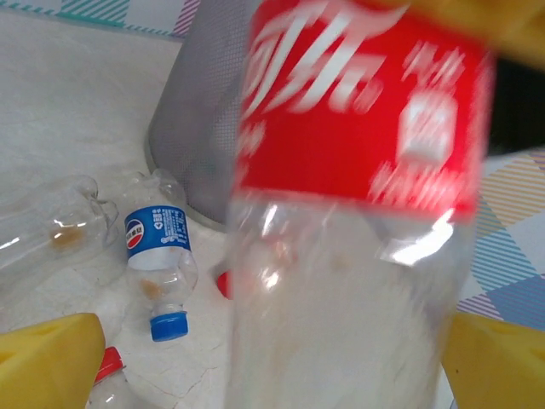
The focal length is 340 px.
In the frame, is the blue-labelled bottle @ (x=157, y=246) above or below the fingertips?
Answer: In the frame, the blue-labelled bottle @ (x=157, y=246) is above the fingertips.
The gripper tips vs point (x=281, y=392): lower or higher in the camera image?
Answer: The gripper tips are higher in the camera image.
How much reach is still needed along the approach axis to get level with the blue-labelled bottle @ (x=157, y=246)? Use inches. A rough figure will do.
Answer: About 7 in along the axis.
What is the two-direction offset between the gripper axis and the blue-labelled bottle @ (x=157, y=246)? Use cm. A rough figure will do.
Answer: You'd move 10 cm to the left and 9 cm down.
